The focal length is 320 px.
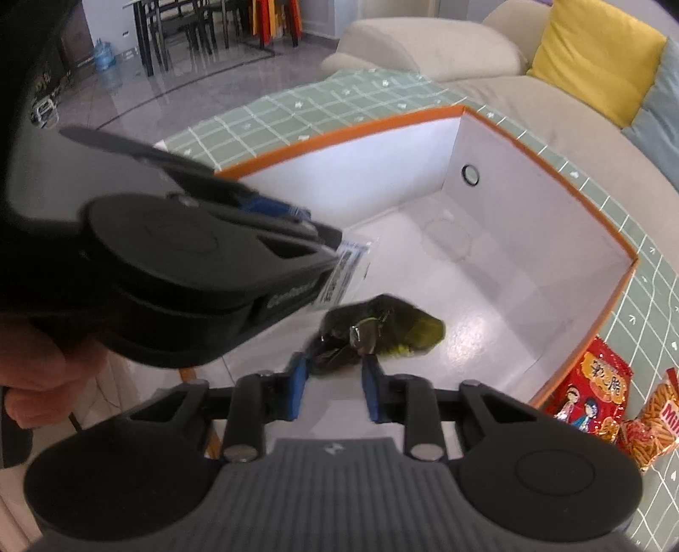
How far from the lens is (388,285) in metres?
0.28

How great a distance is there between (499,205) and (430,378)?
0.601 feet

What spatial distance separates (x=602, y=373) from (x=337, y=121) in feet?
1.54

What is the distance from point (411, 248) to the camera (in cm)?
30.6

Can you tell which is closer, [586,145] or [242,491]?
[242,491]

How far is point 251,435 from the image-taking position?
0.06 meters

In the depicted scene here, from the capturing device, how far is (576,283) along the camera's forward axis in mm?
228

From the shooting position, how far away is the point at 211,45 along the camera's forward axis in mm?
2063

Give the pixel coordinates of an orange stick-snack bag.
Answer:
(654, 424)

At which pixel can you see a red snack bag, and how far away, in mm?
(594, 390), 196 mm

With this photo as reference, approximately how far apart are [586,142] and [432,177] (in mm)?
470

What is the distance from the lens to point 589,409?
0.19 metres

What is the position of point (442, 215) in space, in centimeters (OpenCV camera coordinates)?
(11.6, -7.6, 32.8)

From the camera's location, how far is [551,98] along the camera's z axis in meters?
0.57

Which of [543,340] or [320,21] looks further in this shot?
[320,21]

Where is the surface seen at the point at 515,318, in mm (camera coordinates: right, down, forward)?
(168, 30, 262)

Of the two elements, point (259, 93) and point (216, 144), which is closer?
point (216, 144)

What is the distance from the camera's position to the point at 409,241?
12.22 inches

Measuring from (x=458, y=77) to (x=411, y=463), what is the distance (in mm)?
829
